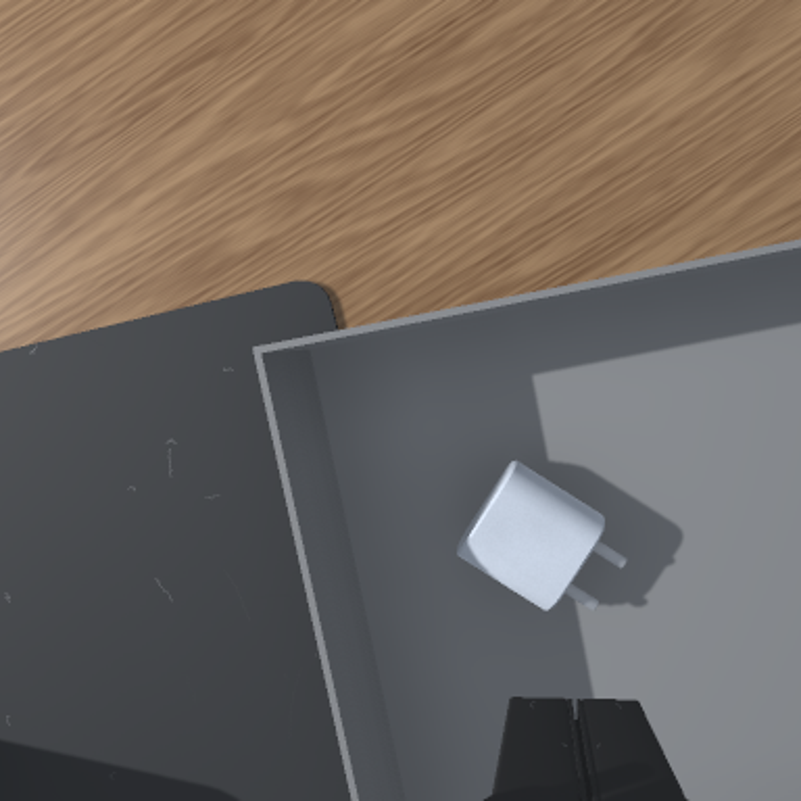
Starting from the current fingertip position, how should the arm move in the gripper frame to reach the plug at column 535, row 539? left: 0.1 inches / up: 0.0 inches / forward: 5.9 inches
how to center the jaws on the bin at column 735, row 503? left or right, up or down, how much right: 2.9 inches / up: 0.3 inches
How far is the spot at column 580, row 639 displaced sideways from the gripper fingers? right: 0.6 inches
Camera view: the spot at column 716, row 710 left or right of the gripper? right
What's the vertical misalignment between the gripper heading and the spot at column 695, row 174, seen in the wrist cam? up: 5.2 inches
